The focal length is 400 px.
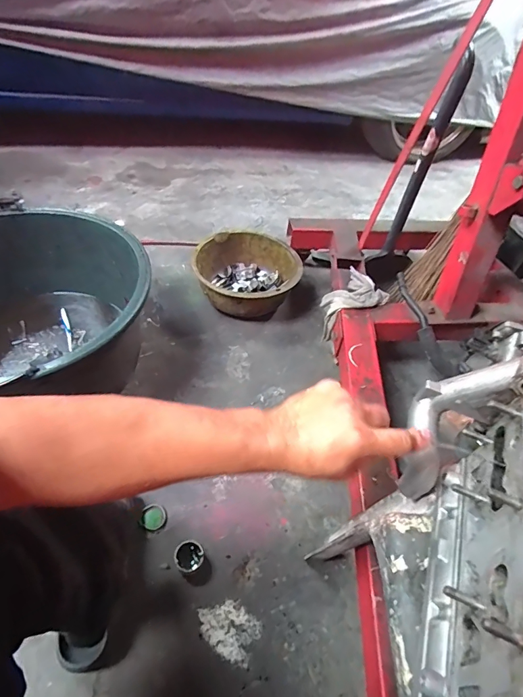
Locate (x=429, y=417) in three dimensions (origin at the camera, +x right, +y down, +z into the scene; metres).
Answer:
(0.181, 0.075, 0.433)

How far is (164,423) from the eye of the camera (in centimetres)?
32.4

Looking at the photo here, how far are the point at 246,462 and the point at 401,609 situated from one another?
20.6cm

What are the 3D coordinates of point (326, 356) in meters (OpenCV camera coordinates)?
(0.167, 0.022, 1.032)

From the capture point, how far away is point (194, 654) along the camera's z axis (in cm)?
65.8

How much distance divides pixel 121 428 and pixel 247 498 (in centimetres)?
59.8

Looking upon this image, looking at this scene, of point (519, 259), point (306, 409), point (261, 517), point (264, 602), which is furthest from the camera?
point (519, 259)

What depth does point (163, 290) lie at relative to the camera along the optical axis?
1267mm

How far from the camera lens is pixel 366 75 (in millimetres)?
1731

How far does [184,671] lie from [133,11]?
1875 millimetres

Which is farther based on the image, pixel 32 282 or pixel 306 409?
pixel 32 282

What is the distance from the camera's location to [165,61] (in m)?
1.642

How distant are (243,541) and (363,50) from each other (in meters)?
1.892

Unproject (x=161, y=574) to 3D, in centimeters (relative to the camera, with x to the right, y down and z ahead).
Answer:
(-18.1, 41.1, 73.0)

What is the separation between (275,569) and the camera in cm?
75.6

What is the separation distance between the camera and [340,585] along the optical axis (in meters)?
0.727

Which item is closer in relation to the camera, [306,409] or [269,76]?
[306,409]

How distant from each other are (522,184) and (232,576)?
0.887 metres

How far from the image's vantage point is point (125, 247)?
1.041 metres

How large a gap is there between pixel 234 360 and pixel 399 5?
1.580 m

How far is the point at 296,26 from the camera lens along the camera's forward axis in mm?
1533

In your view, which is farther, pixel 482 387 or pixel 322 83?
pixel 322 83

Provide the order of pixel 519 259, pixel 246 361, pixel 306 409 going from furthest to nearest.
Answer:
pixel 519 259 > pixel 246 361 > pixel 306 409
